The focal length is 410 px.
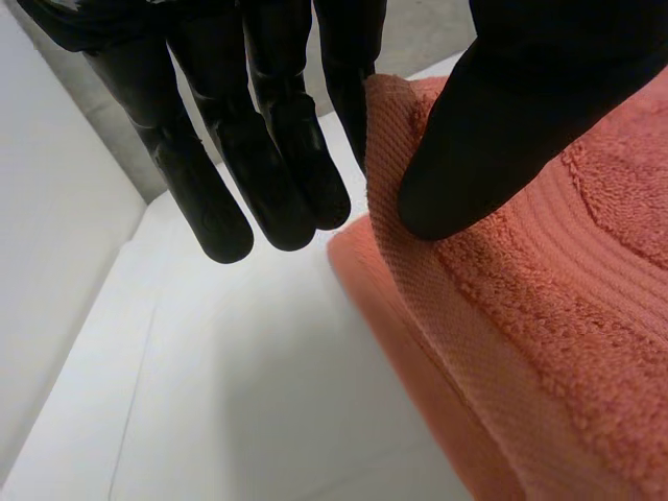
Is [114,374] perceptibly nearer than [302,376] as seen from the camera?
No

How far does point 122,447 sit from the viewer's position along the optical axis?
204mm

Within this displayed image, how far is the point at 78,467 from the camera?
204 millimetres

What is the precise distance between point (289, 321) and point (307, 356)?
0.03 m

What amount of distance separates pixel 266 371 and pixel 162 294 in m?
0.16

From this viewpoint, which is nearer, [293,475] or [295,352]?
[293,475]

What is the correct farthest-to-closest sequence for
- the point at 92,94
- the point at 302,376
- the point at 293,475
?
the point at 92,94 → the point at 302,376 → the point at 293,475

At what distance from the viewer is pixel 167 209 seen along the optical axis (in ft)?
1.74

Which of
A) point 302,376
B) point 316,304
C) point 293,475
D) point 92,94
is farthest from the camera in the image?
point 92,94

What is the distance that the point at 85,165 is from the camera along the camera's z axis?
481mm

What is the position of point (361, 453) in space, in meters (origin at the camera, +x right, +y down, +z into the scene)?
(0.010, 0.074, 0.152)

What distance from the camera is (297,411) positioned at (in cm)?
17.9

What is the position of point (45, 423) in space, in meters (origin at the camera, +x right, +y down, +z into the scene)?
(-0.176, 0.103, 0.247)

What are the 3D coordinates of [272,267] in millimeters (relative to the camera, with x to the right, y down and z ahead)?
(-44, 10, 290)

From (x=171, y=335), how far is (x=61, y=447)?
8.2 centimetres

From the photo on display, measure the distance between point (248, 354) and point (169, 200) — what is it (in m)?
0.41

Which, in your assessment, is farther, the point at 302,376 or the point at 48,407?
the point at 48,407

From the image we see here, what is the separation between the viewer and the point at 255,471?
0.16 m

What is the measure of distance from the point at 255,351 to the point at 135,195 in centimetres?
45.0

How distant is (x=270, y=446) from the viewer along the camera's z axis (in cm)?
17.1

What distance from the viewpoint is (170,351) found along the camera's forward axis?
255mm

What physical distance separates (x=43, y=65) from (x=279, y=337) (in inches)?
19.79

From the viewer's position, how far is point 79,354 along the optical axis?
0.30m
